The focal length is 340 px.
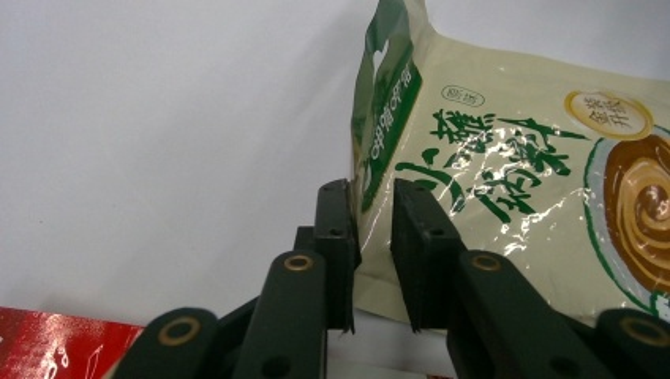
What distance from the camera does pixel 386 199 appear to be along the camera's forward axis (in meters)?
0.107

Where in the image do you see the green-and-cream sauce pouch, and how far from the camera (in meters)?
(504, 172), 0.119 meters

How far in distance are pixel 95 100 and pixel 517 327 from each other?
0.179m

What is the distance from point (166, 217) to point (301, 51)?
94 mm

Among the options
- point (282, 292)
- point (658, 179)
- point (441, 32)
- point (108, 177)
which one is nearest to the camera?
point (282, 292)

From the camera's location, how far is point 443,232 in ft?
0.245

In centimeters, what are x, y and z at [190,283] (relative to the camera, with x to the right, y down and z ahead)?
(-4.9, 3.2, 11.7)

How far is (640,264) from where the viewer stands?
0.097 meters

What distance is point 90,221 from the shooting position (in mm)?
128

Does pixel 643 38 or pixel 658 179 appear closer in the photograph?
pixel 658 179

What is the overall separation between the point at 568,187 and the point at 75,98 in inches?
7.97

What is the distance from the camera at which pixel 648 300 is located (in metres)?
0.093

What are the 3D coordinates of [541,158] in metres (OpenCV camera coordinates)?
(0.073, -0.010, 0.119)

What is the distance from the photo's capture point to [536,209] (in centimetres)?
10.9

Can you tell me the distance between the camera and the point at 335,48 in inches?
6.24

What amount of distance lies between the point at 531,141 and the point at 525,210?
30 millimetres

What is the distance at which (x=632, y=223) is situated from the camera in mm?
103

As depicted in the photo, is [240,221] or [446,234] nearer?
[446,234]
